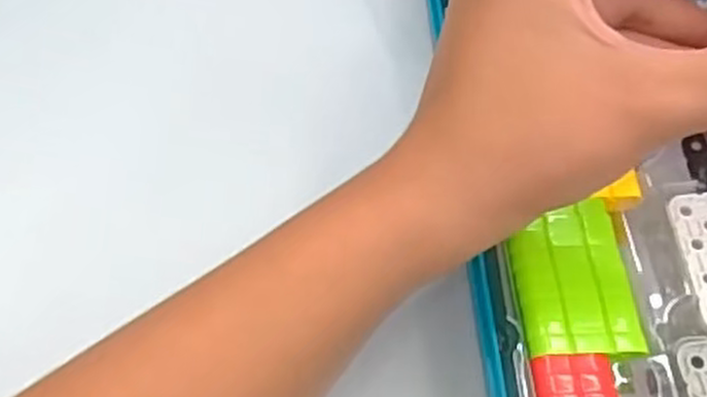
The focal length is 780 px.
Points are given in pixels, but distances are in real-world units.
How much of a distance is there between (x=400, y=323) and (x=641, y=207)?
0.326 feet

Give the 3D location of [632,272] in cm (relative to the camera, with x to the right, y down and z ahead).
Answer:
(9.4, 2.4, 27.2)

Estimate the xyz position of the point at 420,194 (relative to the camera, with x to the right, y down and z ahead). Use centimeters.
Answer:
(1.9, -0.2, 22.2)

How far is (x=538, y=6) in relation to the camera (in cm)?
21.0

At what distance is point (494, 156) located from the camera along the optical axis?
0.705 feet

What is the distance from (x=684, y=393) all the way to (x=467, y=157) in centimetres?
10.4

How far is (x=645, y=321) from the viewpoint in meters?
0.263

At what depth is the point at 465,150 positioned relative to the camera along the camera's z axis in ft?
0.716

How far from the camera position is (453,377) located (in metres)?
0.296

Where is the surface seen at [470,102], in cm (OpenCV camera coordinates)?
(3.3, -2.7, 21.9)

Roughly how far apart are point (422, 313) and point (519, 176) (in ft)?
0.361

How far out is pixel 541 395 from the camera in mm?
255

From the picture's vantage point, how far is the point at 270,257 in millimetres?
235

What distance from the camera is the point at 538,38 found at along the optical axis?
0.689ft

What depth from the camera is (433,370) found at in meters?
0.299

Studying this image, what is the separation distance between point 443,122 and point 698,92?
0.219 feet

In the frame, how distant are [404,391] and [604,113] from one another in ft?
0.458
